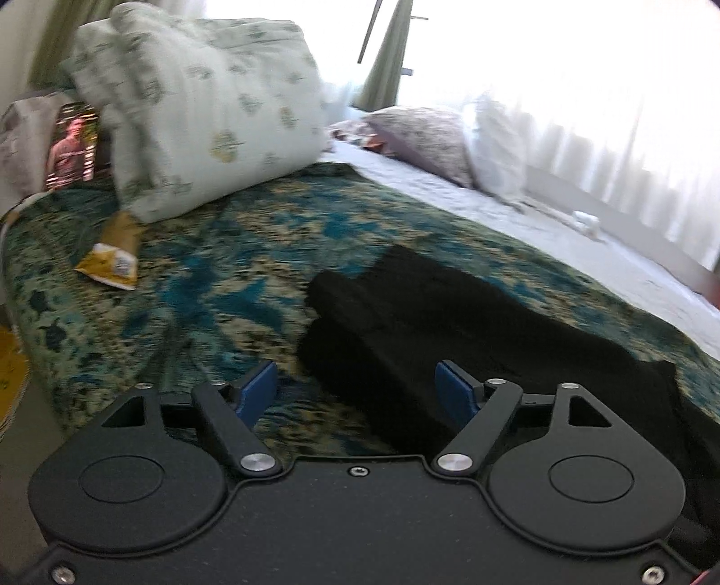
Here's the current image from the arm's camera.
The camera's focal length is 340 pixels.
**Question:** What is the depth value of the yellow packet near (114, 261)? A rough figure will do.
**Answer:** 20 centimeters

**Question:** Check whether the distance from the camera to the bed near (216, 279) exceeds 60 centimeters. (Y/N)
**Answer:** N

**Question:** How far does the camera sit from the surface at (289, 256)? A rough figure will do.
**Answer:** 31 centimeters

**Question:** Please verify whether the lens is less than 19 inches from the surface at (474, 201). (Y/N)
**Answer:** N

